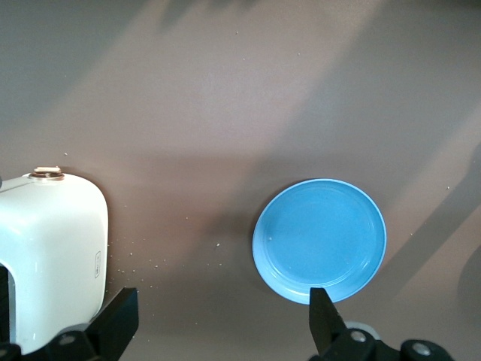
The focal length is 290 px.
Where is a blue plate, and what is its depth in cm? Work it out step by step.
Pixel: (319, 233)
Edges: (252, 247), (385, 234)
Size in pixels = sqrt((385 - 252)**2 + (247 - 234)**2) = 134 px
Physical size ~ 19.9 cm
Distance from the camera = focal length * physical size / size in pixels = 290 * 19.9 / 134 = 43.1 cm
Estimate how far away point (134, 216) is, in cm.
43.9
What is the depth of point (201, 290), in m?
0.466
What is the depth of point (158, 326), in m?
0.476
